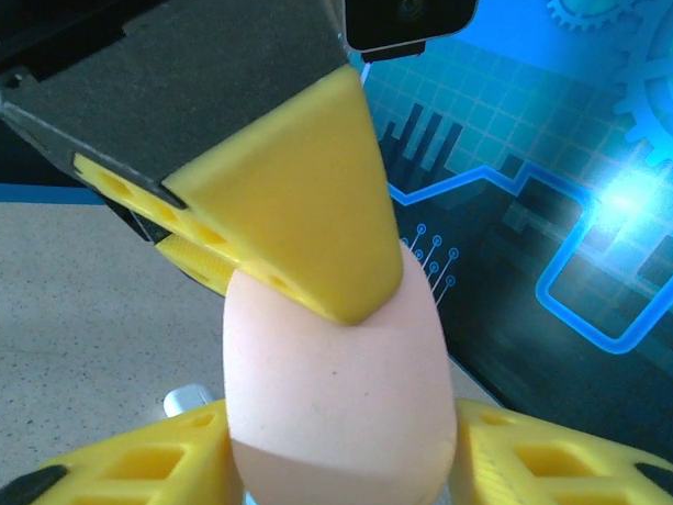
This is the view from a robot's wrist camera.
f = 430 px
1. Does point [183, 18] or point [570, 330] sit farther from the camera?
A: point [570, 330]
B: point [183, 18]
A
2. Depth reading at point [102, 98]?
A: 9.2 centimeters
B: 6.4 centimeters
B
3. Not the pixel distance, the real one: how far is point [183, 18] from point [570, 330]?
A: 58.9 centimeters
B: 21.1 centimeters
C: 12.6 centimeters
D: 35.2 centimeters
A
